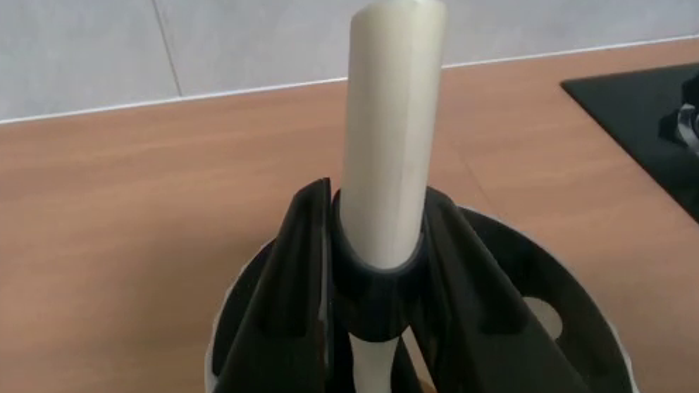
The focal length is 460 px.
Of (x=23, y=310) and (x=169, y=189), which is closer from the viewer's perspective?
(x=23, y=310)

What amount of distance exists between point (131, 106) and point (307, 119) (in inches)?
9.01

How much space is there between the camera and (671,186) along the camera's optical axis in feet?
1.501

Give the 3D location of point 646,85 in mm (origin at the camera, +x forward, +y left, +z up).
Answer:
(611, -389, 146)

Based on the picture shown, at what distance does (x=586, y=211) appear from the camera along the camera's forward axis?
0.438 m

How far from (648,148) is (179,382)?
0.525 m

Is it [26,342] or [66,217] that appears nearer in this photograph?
[26,342]

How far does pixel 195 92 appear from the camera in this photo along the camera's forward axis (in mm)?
599

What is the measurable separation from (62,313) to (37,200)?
0.149m

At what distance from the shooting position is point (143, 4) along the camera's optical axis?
0.498 meters

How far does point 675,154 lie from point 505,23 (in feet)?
0.907

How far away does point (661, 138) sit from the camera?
1.702 feet

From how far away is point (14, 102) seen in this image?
53.2cm

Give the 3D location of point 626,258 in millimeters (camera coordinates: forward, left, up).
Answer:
(393, -237, -53)

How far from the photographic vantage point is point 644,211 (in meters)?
0.437

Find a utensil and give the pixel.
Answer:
[392, 116]

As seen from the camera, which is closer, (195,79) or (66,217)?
(66,217)

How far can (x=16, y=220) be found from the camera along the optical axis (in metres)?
0.437
